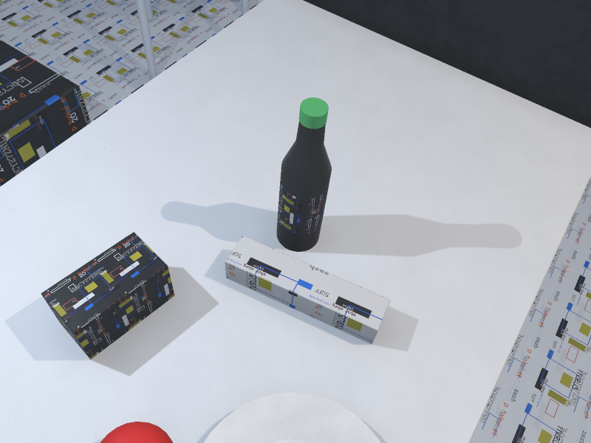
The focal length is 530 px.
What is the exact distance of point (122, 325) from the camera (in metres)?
0.617

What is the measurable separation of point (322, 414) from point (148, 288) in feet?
0.793

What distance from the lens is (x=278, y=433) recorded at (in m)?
0.572

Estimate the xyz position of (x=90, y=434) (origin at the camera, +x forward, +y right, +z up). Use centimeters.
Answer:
(56.4, -21.9, -22.7)

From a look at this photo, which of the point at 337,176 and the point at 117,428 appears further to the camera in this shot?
the point at 337,176

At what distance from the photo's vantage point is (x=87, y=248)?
2.298ft

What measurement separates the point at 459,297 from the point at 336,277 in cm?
17.3

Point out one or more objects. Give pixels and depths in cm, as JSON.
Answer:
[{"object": "box", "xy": [110, 294], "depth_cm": 58.2}, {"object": "bottle", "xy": [304, 180], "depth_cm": 60.6}]

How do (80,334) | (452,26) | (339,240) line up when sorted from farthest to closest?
1. (452,26)
2. (339,240)
3. (80,334)

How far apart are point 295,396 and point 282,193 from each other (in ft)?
0.776

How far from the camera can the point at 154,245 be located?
71.1 cm

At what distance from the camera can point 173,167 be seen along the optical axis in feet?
2.610

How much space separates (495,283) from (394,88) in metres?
0.403

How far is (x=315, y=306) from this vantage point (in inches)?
25.11

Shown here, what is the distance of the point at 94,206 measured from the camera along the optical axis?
2.435 feet

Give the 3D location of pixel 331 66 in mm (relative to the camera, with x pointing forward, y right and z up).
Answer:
(968, 66, 284)

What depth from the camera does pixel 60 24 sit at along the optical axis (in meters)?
2.027

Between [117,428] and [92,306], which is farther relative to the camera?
[92,306]
